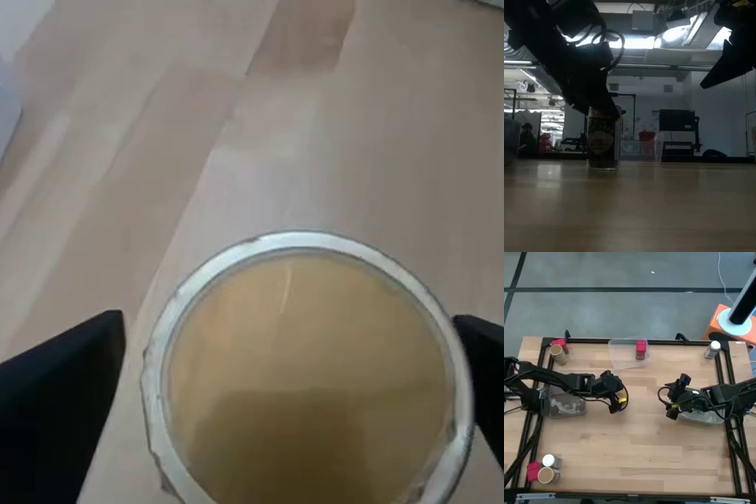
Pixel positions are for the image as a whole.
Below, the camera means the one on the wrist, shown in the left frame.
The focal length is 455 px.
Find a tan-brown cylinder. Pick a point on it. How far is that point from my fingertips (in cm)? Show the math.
Where the fingertips would meet: at (277, 335), depth ≈ 11.0 cm
Tan-brown cylinder: at (301, 371), depth ≈ 8.6 cm
Ahead = object depth − fingertip depth = 8.6 − 11.0 = -2.4 cm
Right of the fingertips ≈ 0.2 cm
Down from the fingertips ≈ 0.3 cm
Distance = √(ahead² + right² + down²) = √((-2.4)² + 0.2² + 0.3²) = 2.4 cm
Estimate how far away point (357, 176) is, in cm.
22.6
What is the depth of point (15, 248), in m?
0.219
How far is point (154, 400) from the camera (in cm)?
8.0
